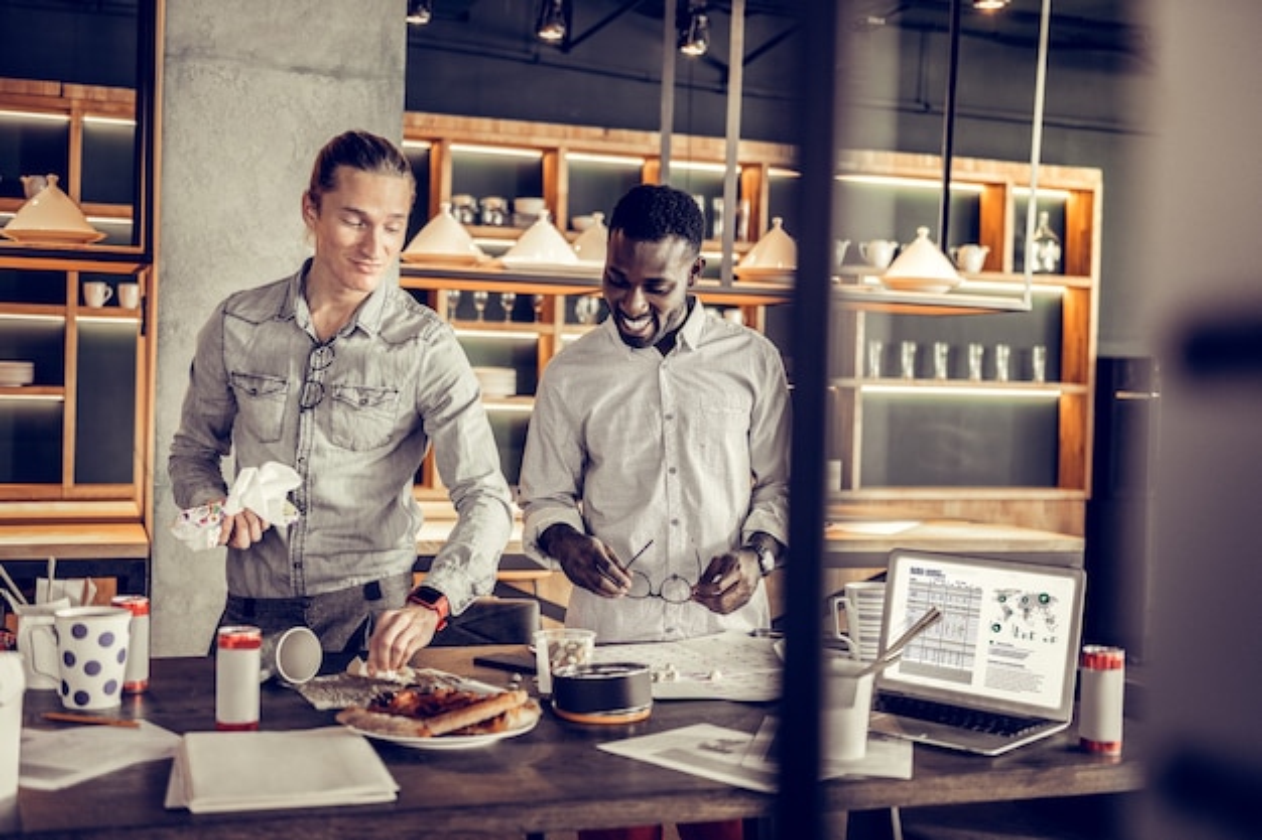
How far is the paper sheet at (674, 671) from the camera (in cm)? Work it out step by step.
Opposite edges: (594, 660), (779, 664)
Physical span ~ 32.3 cm
Apparent span = sqrt((779 - 594)**2 + (664 - 660)**2) = 185 px
Focal length ~ 1310 px
Distance from the camera = focal length * physical span / apparent span = 1310 * 32.3 / 185 = 228.7 cm
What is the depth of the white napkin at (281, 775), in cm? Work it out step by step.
Opposite edges: (167, 786), (394, 778)
Physical span ~ 27.4 cm
Apparent span = sqrt((394 - 167)**2 + (786 - 778)**2) = 227 px
Distance from the camera = focal length * physical span / apparent span = 1310 * 27.4 / 227 = 158.1 cm
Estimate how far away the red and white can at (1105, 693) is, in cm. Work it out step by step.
Opposite edges: (1104, 646), (1099, 753)
Physical span ~ 15.7 cm
Apparent span = sqrt((1104 - 1099)**2 + (753 - 646)**2) = 107 px
Distance from the camera = focal length * physical span / apparent span = 1310 * 15.7 / 107 = 192.2 cm
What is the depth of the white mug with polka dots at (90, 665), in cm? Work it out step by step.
Opposite edges: (90, 606), (90, 712)
Physical span ~ 15.6 cm
Apparent span = 712 - 606 = 106 px
Distance from the camera = focal length * physical span / apparent span = 1310 * 15.6 / 106 = 192.8 cm
